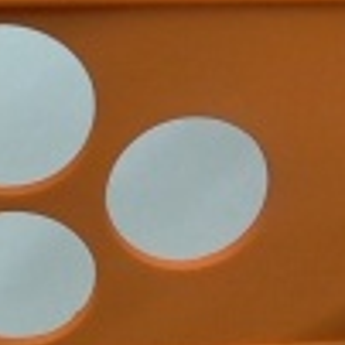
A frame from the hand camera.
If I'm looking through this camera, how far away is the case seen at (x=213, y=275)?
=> 0.074 m
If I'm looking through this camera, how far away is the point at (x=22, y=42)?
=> 0.318 m
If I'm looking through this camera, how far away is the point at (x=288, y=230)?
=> 0.073 m
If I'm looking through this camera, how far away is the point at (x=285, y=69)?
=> 0.067 m
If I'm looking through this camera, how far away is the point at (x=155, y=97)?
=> 0.066 m
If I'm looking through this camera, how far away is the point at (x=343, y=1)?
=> 0.065 m
